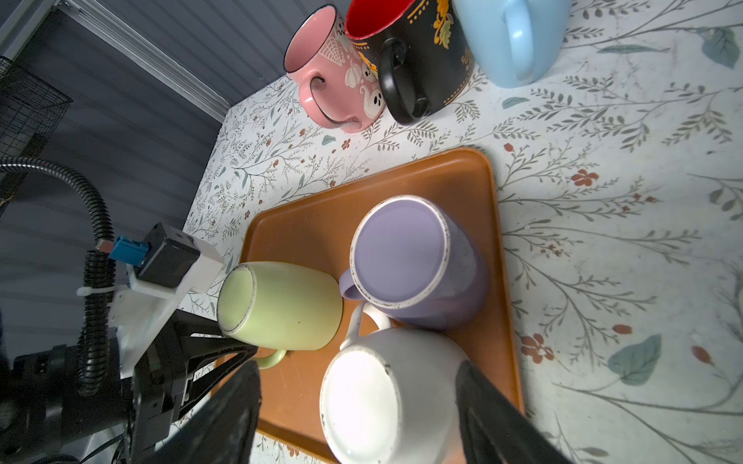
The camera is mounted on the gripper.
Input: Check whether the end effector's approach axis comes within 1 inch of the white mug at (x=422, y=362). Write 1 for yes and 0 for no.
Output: 0
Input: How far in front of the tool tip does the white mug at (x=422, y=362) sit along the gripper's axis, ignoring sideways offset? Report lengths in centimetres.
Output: 3.8 centimetres
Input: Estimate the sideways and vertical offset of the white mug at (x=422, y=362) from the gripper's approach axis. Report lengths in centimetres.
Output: right: 3.8 centimetres, down: 4.5 centimetres
